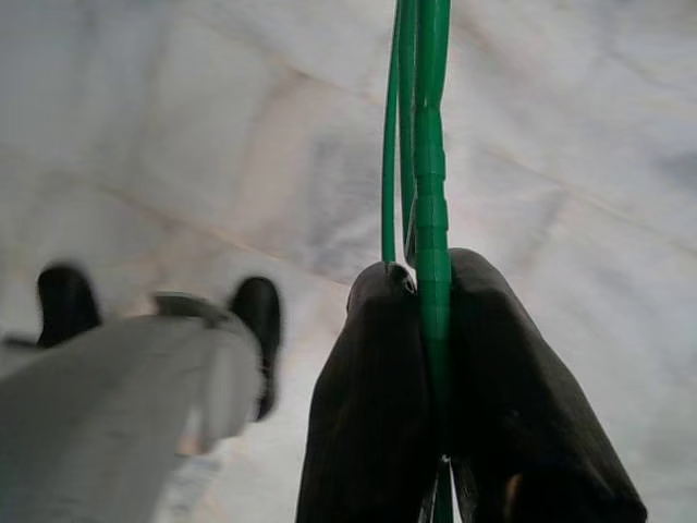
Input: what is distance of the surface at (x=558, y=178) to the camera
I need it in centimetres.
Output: 62.5 centimetres.
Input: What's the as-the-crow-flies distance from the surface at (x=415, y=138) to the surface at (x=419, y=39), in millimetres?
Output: 18 millimetres.
